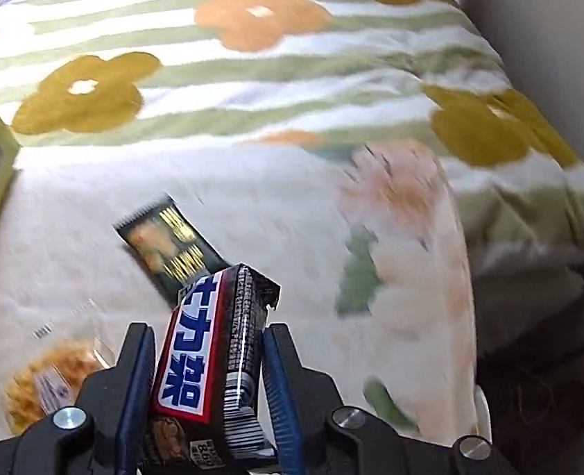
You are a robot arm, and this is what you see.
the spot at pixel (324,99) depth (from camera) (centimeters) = 64.4
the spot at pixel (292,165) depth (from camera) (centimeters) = 34.6
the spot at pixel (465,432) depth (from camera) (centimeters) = 22.2
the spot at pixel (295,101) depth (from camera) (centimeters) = 65.3
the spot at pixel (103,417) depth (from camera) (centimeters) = 7.2
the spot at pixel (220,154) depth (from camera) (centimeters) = 35.2
